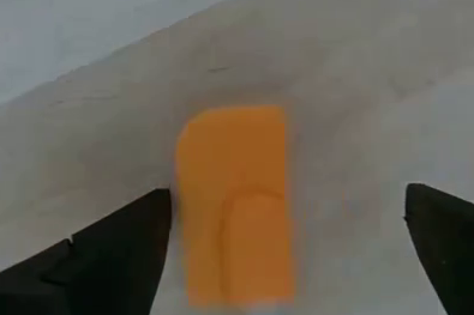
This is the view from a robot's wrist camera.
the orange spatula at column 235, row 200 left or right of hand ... left
